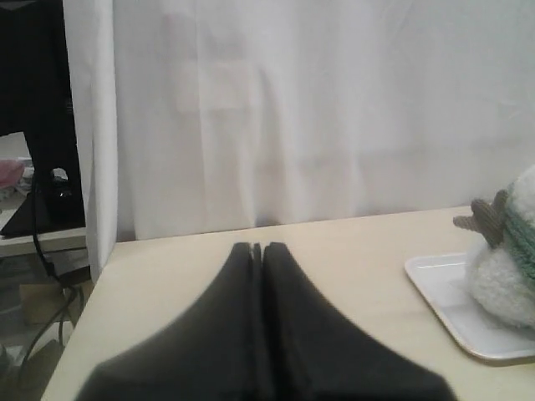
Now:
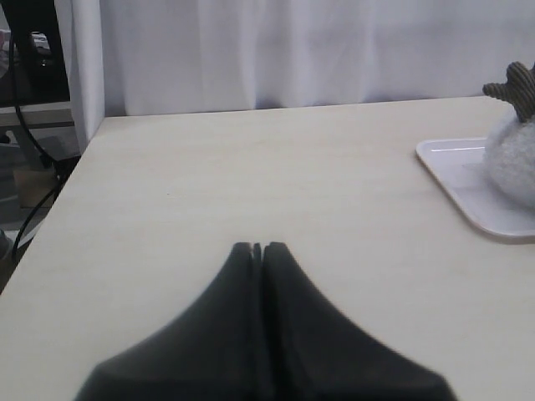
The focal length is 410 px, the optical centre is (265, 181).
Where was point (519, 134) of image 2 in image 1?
[492, 259]
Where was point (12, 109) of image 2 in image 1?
[30, 238]
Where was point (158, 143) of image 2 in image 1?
[166, 268]
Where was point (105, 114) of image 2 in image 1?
[117, 240]
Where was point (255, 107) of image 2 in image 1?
[255, 225]
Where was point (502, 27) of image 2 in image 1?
[471, 148]
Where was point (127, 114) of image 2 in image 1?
[137, 238]
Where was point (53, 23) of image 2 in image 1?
[74, 162]
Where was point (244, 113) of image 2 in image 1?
[245, 231]
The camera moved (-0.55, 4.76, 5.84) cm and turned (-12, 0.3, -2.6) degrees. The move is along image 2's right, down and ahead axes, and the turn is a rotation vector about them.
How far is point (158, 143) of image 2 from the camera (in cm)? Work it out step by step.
Same point in image 1: (166, 268)
Lens distortion: small
Corrected for the turn = (166, 268) rotated by (12, -0.3, 2.6) degrees = (164, 176)
Shift in y = 176 - 143 = 33 px
Pixels from centre = 176 - 181 = -5 px
Depth = (focal length * move down - pixels from centre * move ahead) / shift = (410 * 4.76 - (-5) * 5.84) / 33 = (1951.6 - (-29.2)) / 33 = 1980.8 / 33 = 60.0 cm
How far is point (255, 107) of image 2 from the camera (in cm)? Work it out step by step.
Same point in image 1: (255, 225)
Lens distortion: small
Corrected for the turn = (255, 225) rotated by (12, -0.3, 2.6) degrees = (253, 138)
Shift in y = 138 - 107 = 31 px
Pixels from centre = 138 - 181 = -43 px
Depth = (focal length * move down - pixels from centre * move ahead) / shift = (410 * 4.76 - (-43) * 5.84) / 31 = (1951.6 - (-251.12)) / 31 = 2202.72 / 31 = 71.1 cm
